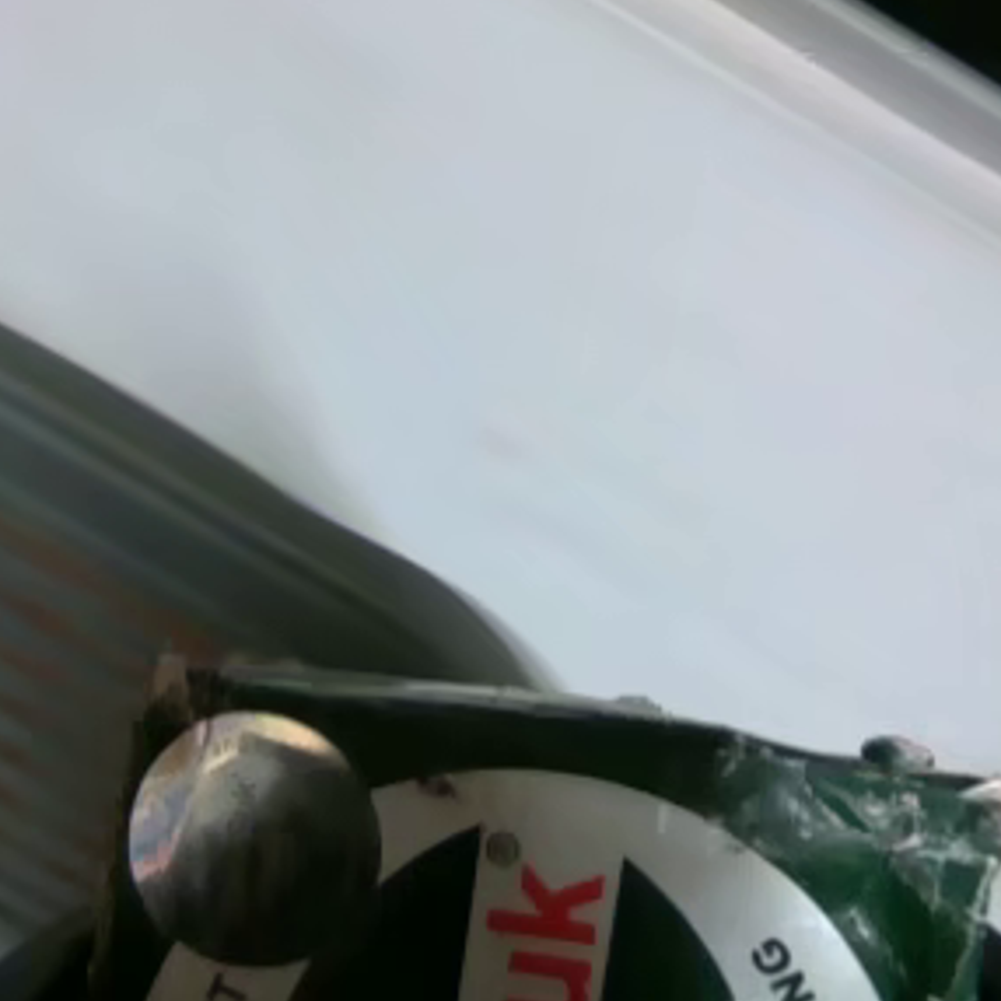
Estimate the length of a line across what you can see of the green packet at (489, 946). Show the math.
Actual size ≈ 5.8 cm
Edge pixels: (98, 926), (975, 972)
Size in the image = √((975 − 98)² + (972 − 926)²) = 878 px
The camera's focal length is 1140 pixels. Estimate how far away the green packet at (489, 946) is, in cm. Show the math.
Depth = focal length × actual size / size in the image = 1140 × 5.8 / 878 = 7.5 cm
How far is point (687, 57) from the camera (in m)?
0.384
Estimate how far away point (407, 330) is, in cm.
48.5
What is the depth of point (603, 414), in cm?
48.0
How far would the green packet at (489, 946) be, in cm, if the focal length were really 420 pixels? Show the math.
Depth = focal length × actual size / size in the image = 420 × 5.8 / 878 = 2.8 cm
